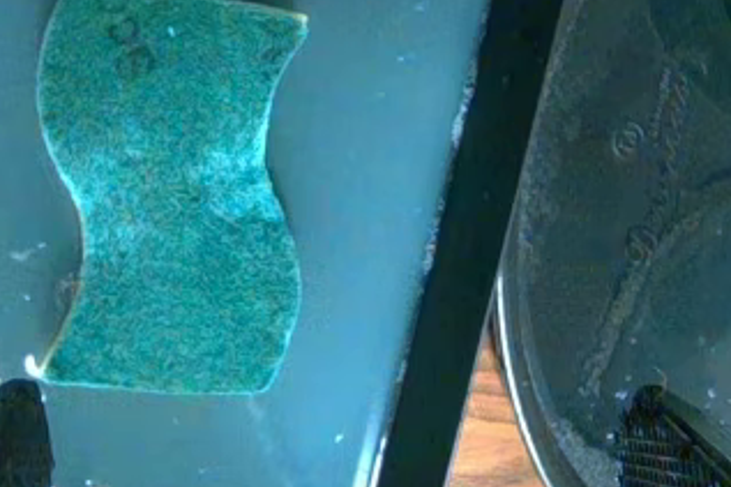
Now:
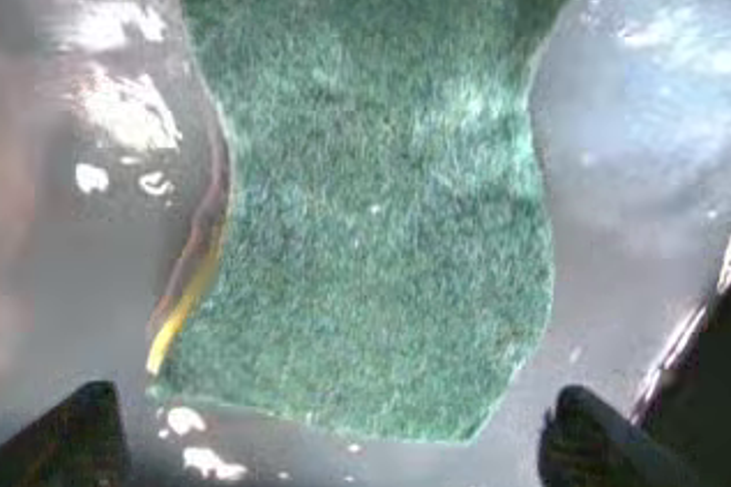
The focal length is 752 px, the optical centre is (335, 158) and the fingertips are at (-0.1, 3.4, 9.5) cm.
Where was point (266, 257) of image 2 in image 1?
[111, 274]
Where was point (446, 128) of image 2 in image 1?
[211, 177]
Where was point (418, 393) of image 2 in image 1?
[223, 357]
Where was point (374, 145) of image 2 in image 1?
[166, 186]
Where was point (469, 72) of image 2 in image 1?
[219, 141]
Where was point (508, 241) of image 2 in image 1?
[264, 247]
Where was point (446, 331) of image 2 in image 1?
[235, 309]
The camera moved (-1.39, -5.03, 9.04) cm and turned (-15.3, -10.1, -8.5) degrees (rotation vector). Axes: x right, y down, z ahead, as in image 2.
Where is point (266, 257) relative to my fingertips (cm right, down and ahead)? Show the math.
In image 1: (111, 274)
Lens distortion: small
Corrected for the turn = (111, 274) rotated by (15.3, 10.1, 8.5) degrees = (250, 48)
Parallax in y = 48 − 257 = -209 px
Pixels from centre = 48 − 158 = -110 px
Depth = (focal length × move down − pixels from centre × move ahead) ÷ parallax = (752 × (-5.03) − (-110) × 9.04) ÷ (-209) = (-3782.56 − (-994.4)) ÷ (-209) = -2788.16 ÷ (-209) = 13.3 cm
Right of the camera = (x − centre x) × depth ÷ focal length = (266 − 335) × 13.3 ÷ 752 = -1.2 cm
Down from the camera = (y − centre y) × depth ÷ focal length = (257 − 158) × 13.3 ÷ 752 = 1.8 cm
From the fingertips = (right, down, depth) − fingertips = (-1.2, 1.8, 13.3) − (-0.1, 3.4, 9.5) = (-1.1, -1.6, 3.8) cm
Would closing now pinch that exact spot? no
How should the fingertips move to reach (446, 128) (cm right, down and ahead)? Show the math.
In image 1: (211, 177)
Lens distortion: small
Corrected for the turn = (211, 177) rotated by (15.3, 10.1, 8.5) degrees = (357, -35)
Parallax in y = -35 − 128 = -163 px
Pixels from centre = -35 − 158 = -193 px
Depth = (focal length × move down − pixels from centre × move ahead) ÷ parallax = (752 × (-5.03) − (-193) × 9.04) ÷ (-163) = (-3782.56 − (-1744.72)) ÷ (-163) = -2037.84 ÷ (-163) = 12.5 cm
Right of the camera = (x − centre x) × depth ÷ focal length = (446 − 335) × 12.5 ÷ 752 = 1.8 cm
Down from the camera = (y − centre y) × depth ÷ focal length = (128 − 158) × 12.5 ÷ 752 = -0.5 cm
From the fingertips = (right, down, depth) − fingertips = (1.8, -0.5, 12.5) − (-0.1, 3.4, 9.5) = (1.9, -3.9, 3.0) cm
Would closing now pinch that exact spot? no
